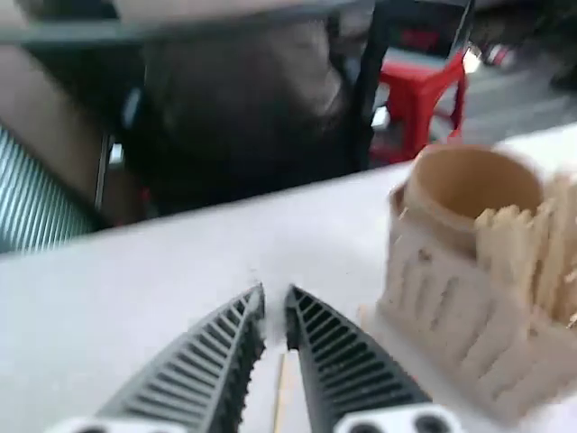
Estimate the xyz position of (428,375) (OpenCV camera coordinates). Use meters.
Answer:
(0.128, 0.141, 0.357)

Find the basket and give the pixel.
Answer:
(450, 306)

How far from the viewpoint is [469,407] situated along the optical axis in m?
0.340

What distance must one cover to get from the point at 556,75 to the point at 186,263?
205.7 cm

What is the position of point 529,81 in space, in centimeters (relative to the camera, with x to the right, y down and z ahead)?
(111.4, -58.9, 184.0)

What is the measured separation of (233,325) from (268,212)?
0.362m

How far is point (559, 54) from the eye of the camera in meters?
1.933

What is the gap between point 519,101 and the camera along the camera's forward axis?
176.4 cm

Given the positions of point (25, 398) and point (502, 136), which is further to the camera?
point (502, 136)

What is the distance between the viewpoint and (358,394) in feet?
0.277

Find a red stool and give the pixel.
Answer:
(423,86)

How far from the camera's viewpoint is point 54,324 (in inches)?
15.79

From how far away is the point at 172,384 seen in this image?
8.6 cm

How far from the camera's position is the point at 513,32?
80.69 inches

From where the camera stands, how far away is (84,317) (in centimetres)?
40.3

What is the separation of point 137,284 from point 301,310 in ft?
1.129

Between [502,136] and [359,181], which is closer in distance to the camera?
[359,181]

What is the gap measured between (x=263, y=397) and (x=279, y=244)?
15.5 centimetres

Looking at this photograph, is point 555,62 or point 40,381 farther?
point 555,62
